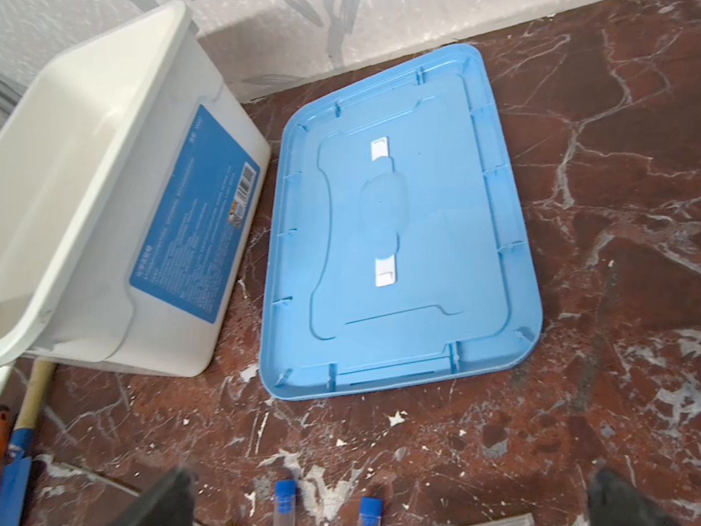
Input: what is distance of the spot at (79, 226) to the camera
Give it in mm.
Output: The depth is 289 mm.
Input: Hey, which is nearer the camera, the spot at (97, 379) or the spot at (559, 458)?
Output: Pretty sure it's the spot at (559, 458).
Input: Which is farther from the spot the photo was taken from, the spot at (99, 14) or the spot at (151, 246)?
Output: The spot at (99, 14) is farther.
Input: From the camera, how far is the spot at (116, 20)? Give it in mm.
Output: Close to 580 mm.
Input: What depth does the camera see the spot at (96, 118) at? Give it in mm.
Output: 517 mm.
